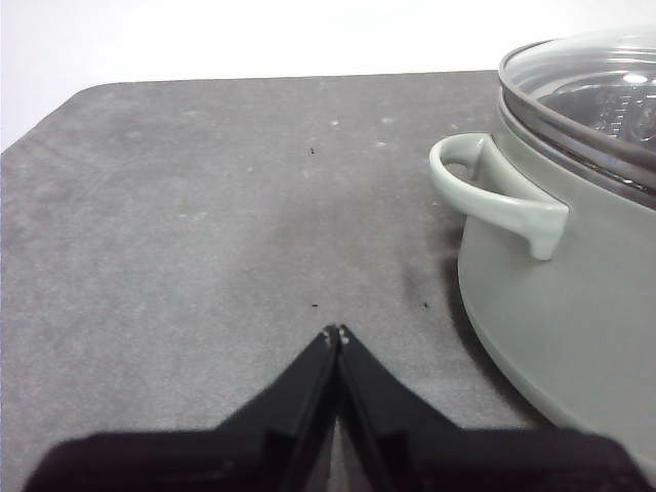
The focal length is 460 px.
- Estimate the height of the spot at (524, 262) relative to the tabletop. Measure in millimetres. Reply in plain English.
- Measured up from the tabletop, the spot at (524, 262) is at 85 mm.
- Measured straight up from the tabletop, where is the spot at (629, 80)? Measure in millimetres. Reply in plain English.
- The spot at (629, 80) is 121 mm above the tabletop.
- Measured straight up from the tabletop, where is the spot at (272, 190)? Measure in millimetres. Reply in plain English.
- The spot at (272, 190) is 0 mm above the tabletop.
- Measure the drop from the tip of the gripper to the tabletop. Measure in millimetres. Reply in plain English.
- The tool tip's height over the tabletop is 106 mm.
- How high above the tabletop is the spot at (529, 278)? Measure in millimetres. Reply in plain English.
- Measured up from the tabletop, the spot at (529, 278) is at 80 mm.
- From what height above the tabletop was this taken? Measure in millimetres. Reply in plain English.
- The lens's height over the tabletop is 205 mm.
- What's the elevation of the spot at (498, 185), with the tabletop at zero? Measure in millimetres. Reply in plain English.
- Relative to the tabletop, the height of the spot at (498, 185) is 107 mm.
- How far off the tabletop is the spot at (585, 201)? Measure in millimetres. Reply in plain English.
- Relative to the tabletop, the height of the spot at (585, 201) is 121 mm.
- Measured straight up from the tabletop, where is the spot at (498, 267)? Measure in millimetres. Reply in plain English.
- Measured up from the tabletop, the spot at (498, 267) is at 70 mm.
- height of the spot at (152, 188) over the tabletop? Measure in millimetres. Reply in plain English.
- The spot at (152, 188) is 0 mm above the tabletop.
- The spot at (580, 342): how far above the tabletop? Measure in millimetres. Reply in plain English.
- The spot at (580, 342) is 68 mm above the tabletop.
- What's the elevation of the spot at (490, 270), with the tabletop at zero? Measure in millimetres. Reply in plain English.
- Relative to the tabletop, the height of the spot at (490, 270) is 64 mm.
